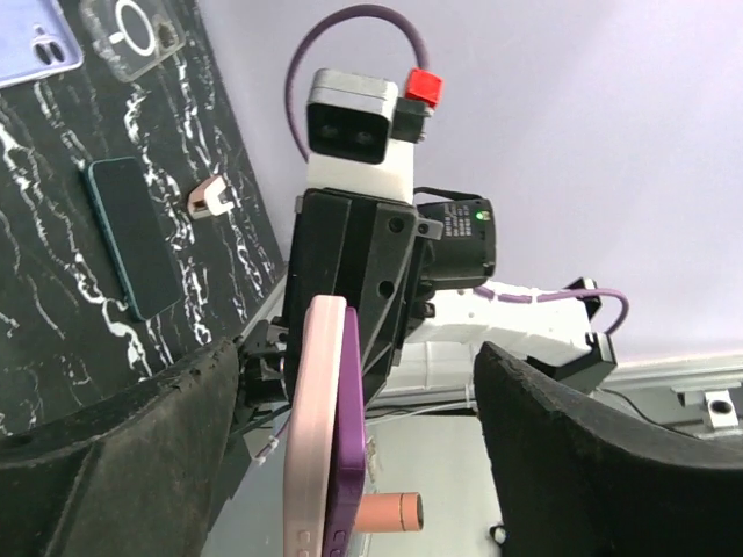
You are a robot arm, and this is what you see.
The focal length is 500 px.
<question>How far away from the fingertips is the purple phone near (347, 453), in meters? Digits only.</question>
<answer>0.032</answer>
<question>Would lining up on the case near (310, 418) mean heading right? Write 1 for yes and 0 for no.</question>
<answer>0</answer>
